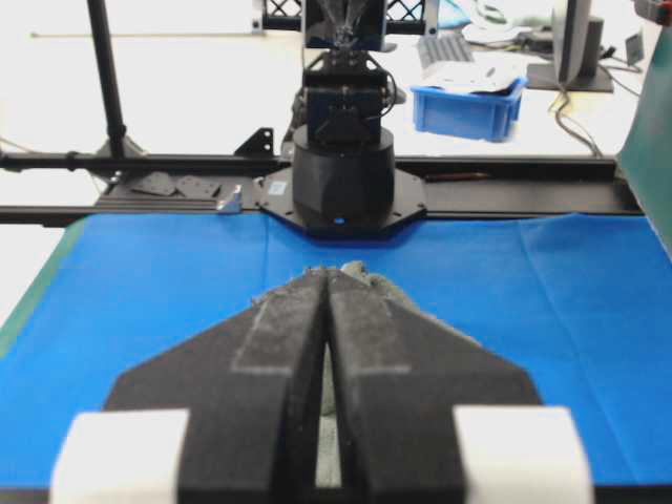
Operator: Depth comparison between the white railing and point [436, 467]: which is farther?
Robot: I can't answer that: there isn't a white railing in the photo.
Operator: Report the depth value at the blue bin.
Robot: about 45.5 in
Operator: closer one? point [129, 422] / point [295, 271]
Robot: point [129, 422]
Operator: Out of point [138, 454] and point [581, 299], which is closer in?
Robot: point [138, 454]
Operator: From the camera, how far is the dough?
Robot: I don't see any dough in this image.
